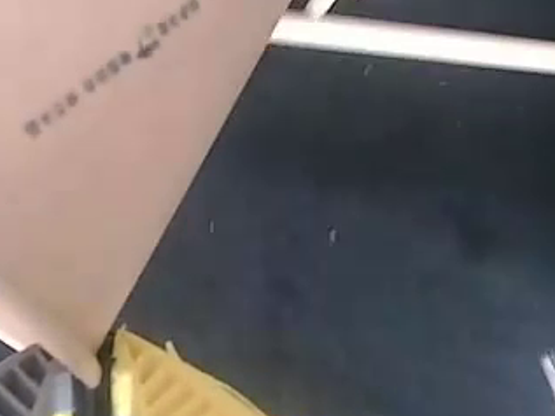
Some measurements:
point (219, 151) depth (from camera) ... 20.0 cm
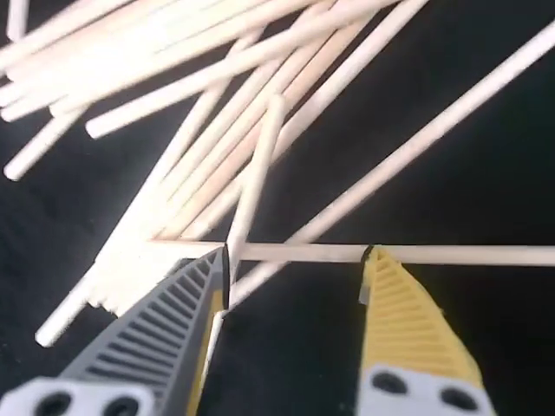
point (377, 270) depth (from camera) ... 11.4 cm
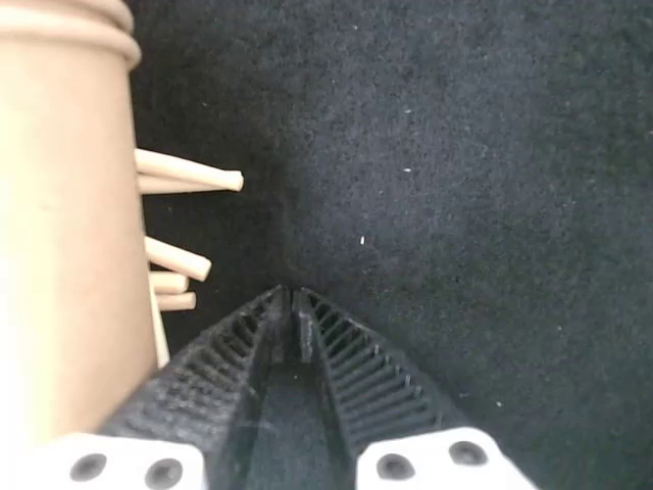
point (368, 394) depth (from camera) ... 9.3 cm
